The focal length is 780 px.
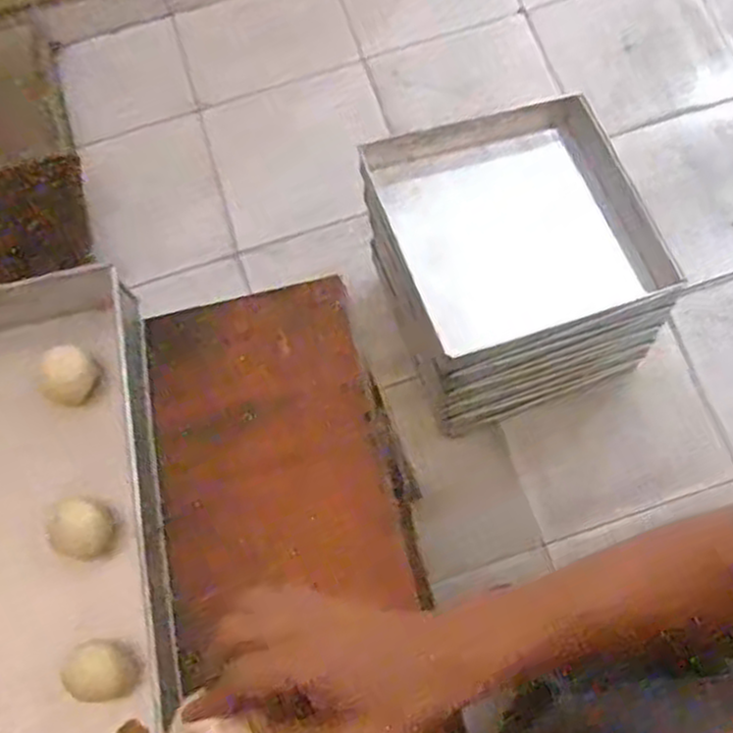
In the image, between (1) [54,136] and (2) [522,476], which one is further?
(1) [54,136]

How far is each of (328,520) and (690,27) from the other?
1625 millimetres

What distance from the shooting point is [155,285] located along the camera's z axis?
171.8 cm

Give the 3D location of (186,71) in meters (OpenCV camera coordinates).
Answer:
(-0.406, -0.677, 1.918)

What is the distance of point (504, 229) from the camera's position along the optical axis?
1.363 metres

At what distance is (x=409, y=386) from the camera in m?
1.507

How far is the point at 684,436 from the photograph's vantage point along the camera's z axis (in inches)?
57.30

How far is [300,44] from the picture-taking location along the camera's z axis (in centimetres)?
194.4

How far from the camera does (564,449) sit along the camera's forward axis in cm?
149.2

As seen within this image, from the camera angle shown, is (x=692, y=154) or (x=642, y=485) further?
(x=692, y=154)

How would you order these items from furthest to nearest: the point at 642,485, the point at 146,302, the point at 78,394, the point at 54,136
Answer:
the point at 54,136
the point at 146,302
the point at 642,485
the point at 78,394

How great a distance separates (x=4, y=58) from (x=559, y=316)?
4.545ft

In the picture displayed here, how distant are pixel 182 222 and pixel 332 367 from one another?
1.174 m

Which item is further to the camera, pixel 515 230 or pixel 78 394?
pixel 515 230

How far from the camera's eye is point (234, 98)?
191.0 centimetres

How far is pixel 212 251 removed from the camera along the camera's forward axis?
174.8 centimetres

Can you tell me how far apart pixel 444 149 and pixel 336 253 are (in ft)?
1.868

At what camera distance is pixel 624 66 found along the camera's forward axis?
1864 mm

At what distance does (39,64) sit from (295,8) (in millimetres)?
591

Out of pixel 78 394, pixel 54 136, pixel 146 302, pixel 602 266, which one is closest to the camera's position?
pixel 78 394

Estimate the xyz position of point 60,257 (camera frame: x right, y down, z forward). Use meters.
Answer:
(-0.623, -0.219, 1.713)

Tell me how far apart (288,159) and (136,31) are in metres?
0.431

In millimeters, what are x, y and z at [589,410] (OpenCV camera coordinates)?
(437, 87, 1489)
